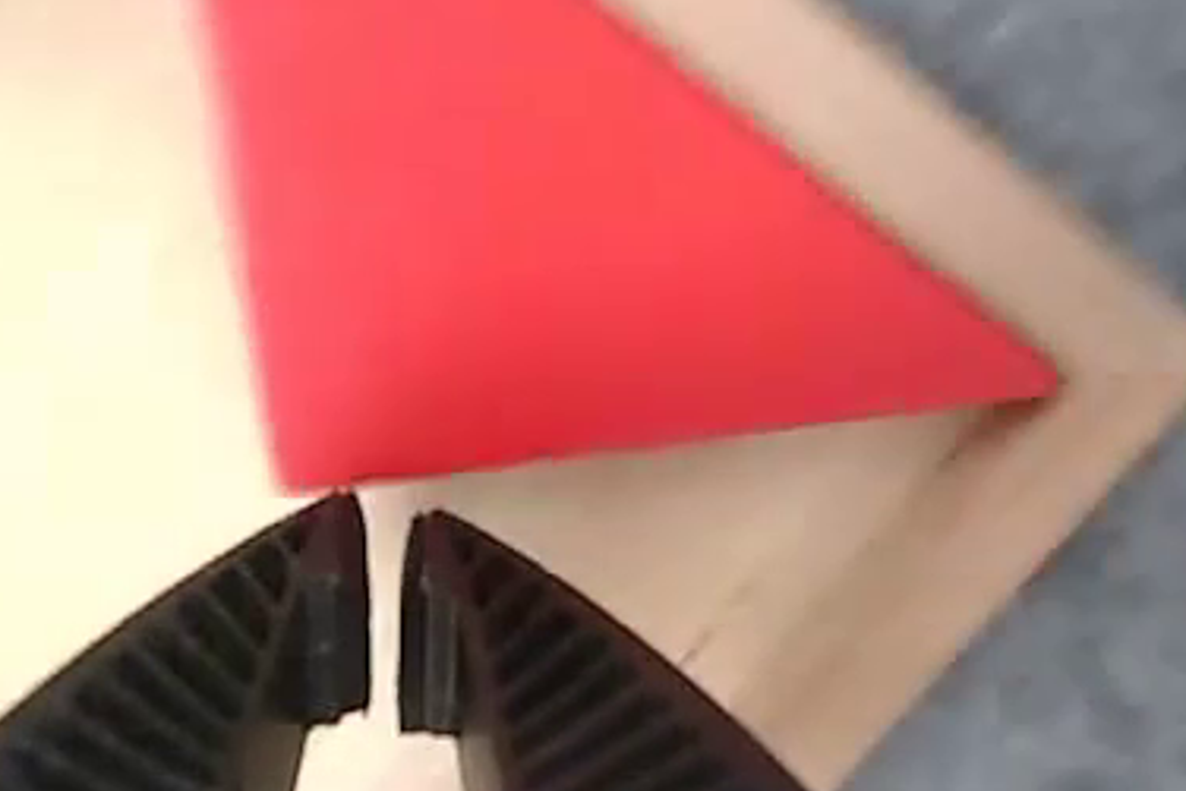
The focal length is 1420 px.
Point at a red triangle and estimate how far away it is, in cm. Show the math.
Pixel: (525, 244)
Edge pixels: (271, 425), (609, 12)
Apparent span = √((609 − 271)² + (425 − 12)²) = 534 px
Physical span ≈ 4.5 cm
Distance = focal length × physical span / apparent span = 1420 × 4.5 / 534 = 12.0 cm
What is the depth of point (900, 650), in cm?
13.2
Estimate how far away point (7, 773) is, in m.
0.090
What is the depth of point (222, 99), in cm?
11.6
